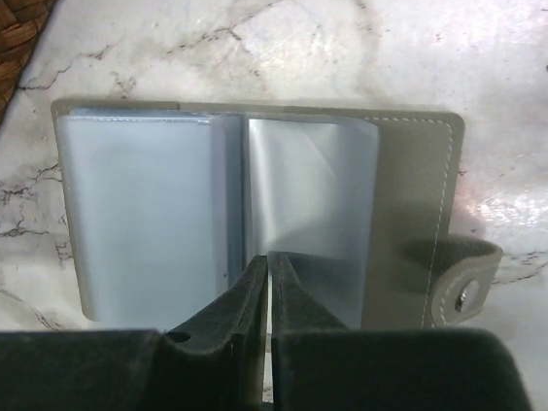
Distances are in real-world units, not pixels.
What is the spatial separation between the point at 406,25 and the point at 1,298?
241mm

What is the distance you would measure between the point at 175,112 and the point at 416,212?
0.312ft

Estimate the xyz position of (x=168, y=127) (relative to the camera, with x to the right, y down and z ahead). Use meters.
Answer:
(-0.037, -0.027, 0.135)

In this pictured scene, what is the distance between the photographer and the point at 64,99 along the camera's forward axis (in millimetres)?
167

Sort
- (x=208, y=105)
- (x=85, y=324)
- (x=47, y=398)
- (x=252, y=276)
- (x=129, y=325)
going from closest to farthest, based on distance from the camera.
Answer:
(x=47, y=398), (x=252, y=276), (x=208, y=105), (x=129, y=325), (x=85, y=324)

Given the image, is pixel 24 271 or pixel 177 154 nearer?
pixel 177 154

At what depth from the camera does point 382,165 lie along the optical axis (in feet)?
0.432

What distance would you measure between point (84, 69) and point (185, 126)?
0.062 metres

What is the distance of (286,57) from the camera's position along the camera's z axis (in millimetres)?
134

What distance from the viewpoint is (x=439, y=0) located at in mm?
116

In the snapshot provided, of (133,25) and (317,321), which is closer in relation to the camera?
(317,321)

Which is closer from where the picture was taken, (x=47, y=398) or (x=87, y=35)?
(x=47, y=398)

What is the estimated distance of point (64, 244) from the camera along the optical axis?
7.44 inches

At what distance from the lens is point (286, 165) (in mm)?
133

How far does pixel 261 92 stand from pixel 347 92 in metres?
0.031

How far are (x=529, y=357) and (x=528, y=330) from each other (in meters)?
0.011

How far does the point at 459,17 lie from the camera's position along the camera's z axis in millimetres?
115

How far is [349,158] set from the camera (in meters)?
0.125

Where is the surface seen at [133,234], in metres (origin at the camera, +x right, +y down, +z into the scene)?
(-0.056, 0.012, 0.153)

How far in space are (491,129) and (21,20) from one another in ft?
0.569

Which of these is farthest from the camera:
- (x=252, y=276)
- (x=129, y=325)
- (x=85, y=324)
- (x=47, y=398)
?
(x=85, y=324)

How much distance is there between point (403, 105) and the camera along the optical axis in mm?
126

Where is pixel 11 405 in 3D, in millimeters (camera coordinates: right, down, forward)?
(-21, 16, 30)
